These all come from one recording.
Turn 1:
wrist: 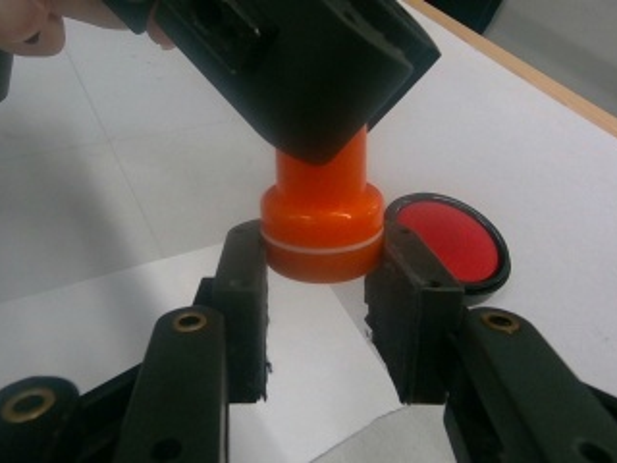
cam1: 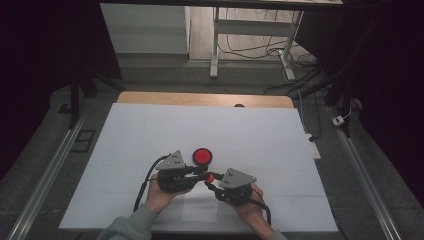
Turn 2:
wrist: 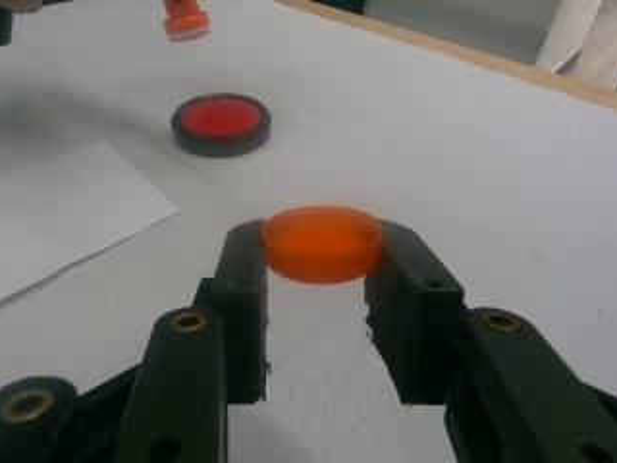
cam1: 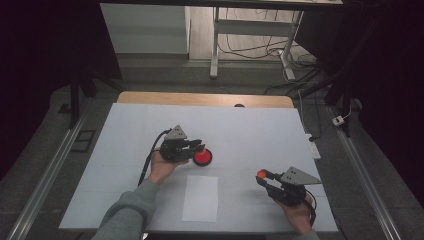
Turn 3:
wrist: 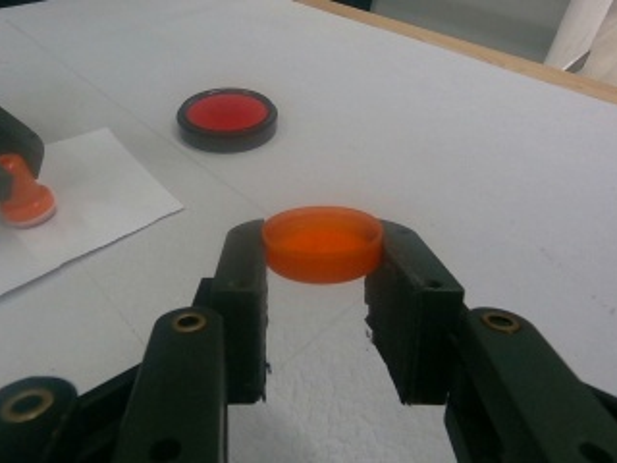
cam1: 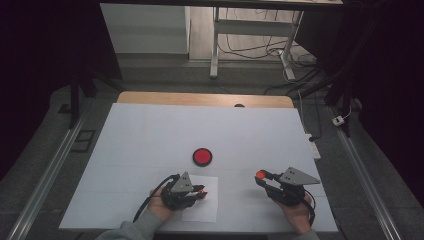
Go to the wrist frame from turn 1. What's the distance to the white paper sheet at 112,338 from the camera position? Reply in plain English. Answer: 6.3 inches or so.
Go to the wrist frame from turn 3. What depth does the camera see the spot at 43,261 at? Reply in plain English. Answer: The spot at 43,261 sits about 7.6 inches away.
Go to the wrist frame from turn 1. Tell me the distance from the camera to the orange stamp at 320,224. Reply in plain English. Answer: Close to 3.1 inches.
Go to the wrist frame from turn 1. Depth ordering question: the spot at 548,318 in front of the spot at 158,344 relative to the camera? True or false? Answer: False
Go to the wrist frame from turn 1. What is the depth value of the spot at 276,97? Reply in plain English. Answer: The spot at 276,97 sits about 3.0 inches away.
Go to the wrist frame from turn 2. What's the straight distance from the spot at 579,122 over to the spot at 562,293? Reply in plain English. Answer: Approximately 7.5 inches.
